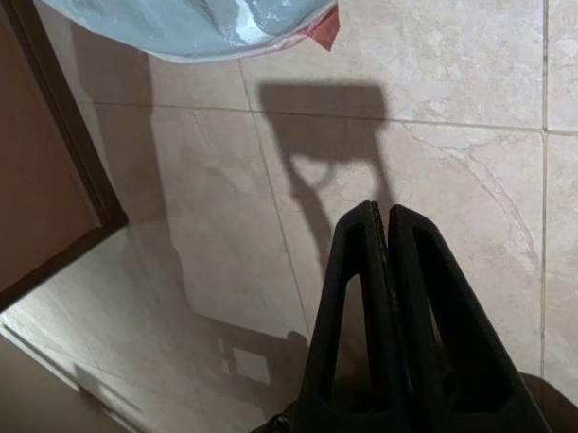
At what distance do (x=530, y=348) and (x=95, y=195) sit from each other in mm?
622

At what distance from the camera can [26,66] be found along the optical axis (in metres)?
0.797

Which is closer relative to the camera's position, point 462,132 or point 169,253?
point 462,132

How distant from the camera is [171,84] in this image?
703 millimetres

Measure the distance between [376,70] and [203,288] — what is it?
48.2 centimetres

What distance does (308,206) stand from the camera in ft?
2.221

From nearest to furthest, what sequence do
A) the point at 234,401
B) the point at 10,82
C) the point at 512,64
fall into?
1. the point at 512,64
2. the point at 10,82
3. the point at 234,401

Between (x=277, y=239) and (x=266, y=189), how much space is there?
7.1 centimetres

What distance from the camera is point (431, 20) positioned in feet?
1.570

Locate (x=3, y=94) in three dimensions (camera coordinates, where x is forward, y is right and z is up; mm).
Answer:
(781, -351, 150)

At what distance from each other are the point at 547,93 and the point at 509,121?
4.0 cm

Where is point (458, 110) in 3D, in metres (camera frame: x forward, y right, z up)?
(0.505, 0.143, 0.090)

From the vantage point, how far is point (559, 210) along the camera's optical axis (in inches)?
19.50

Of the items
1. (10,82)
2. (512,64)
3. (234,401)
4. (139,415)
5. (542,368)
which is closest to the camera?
(512,64)

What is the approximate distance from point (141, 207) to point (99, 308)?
1.191ft

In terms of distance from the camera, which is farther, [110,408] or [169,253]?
[110,408]

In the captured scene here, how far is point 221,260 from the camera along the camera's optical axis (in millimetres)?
836

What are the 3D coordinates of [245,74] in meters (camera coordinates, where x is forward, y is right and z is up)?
(0.630, -0.044, 0.145)

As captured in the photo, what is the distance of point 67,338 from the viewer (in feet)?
4.444

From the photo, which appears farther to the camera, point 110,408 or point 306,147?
point 110,408

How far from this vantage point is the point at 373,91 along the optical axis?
0.549m

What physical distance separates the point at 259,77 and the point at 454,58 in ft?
0.696

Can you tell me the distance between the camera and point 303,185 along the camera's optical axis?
26.24 inches
